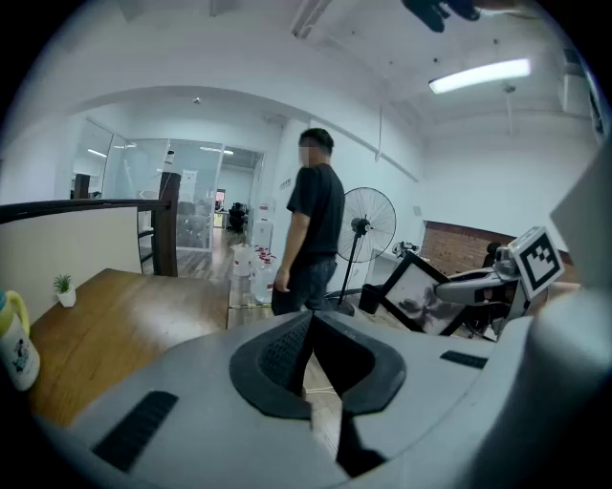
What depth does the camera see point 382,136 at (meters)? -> 1.650 meters
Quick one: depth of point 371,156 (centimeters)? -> 168.3 centimeters
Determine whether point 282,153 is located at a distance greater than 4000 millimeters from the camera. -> no
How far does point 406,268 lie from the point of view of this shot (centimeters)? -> 22.1 centimeters
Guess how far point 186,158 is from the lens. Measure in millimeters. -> 2195 millimeters
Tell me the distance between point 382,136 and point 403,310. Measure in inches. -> 92.1 inches
